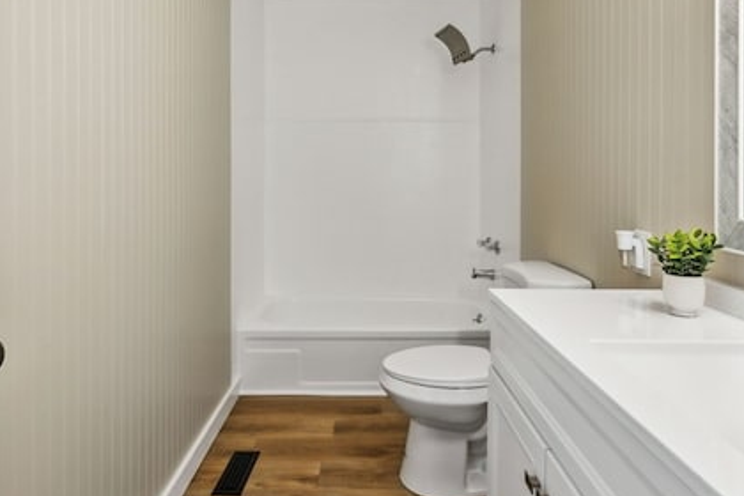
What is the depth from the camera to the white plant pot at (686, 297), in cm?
105.8
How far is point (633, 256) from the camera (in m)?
1.41
